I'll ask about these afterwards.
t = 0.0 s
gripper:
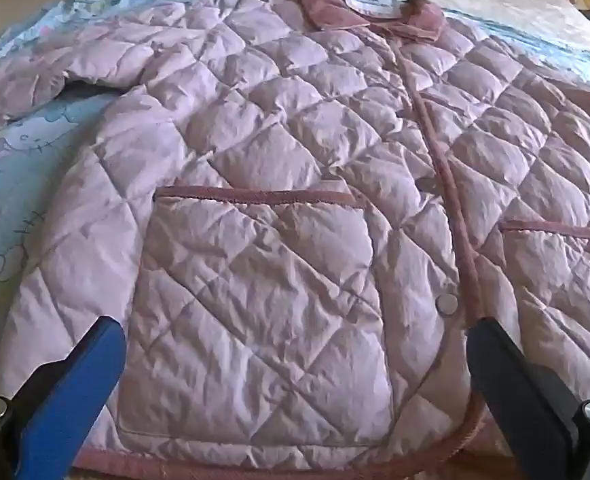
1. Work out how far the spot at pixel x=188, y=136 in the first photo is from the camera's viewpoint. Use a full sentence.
The camera is separated from the spot at pixel x=188, y=136 in the first photo by 12.7 inches.
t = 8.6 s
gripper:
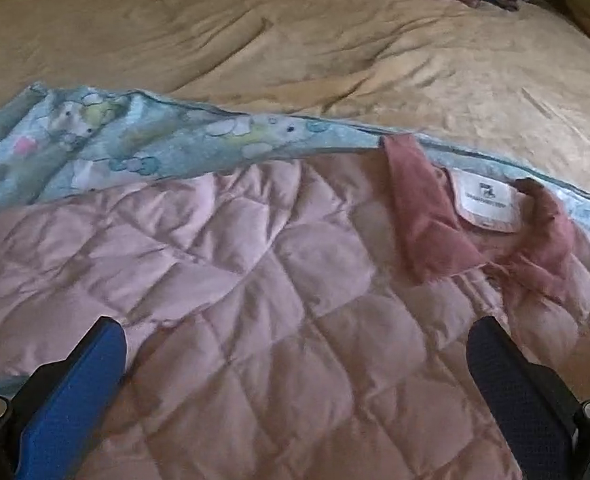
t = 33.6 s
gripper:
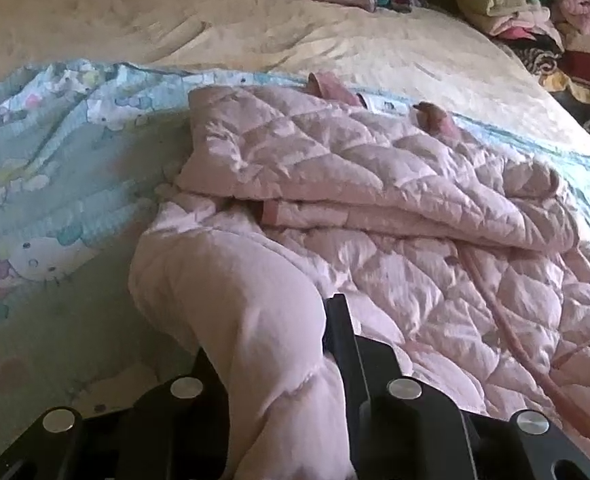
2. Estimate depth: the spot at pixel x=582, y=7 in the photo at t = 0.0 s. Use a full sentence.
The estimated depth of the spot at pixel x=582, y=7 in the photo at t = 0.0 s from the camera is 49.2 inches.
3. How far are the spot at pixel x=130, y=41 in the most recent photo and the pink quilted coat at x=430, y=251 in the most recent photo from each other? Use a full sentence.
distance from the spot at pixel x=130, y=41 in the most recent photo to the pink quilted coat at x=430, y=251 in the most recent photo is roughly 27.1 inches
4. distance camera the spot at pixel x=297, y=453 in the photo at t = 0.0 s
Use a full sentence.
The spot at pixel x=297, y=453 in the photo at t = 0.0 s sits 7.7 inches from the camera.
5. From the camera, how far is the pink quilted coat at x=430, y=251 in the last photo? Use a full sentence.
In camera coordinates, the pink quilted coat at x=430, y=251 in the last photo has a depth of 14.8 inches.
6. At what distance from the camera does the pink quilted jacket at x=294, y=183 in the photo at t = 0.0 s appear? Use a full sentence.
The pink quilted jacket at x=294, y=183 in the photo at t = 0.0 s lies at roughly 11.5 inches from the camera.
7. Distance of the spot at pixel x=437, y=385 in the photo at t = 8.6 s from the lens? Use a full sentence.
The spot at pixel x=437, y=385 in the photo at t = 8.6 s has a depth from the camera of 11.0 inches.
